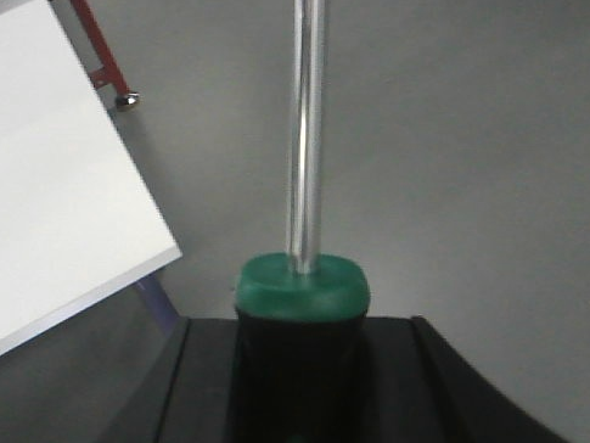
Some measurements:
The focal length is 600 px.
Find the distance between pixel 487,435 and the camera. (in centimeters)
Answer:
7.5
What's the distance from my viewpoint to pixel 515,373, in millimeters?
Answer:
1211
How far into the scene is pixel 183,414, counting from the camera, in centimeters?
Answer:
8.4
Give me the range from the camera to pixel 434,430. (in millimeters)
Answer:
83
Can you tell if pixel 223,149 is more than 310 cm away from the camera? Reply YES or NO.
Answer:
NO
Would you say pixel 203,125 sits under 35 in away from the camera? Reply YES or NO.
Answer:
NO
